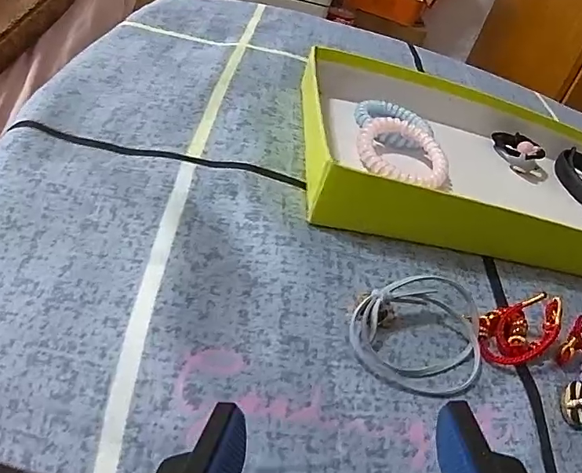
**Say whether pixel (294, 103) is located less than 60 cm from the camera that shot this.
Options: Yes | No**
Yes

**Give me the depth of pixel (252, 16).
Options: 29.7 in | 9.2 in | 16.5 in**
16.5 in

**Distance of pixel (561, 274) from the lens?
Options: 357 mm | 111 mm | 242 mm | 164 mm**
242 mm

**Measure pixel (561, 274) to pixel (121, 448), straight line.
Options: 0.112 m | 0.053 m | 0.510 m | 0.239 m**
0.239 m

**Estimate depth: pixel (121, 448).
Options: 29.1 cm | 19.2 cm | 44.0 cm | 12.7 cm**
12.7 cm

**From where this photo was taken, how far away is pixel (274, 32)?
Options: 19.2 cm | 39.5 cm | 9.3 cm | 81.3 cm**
39.5 cm

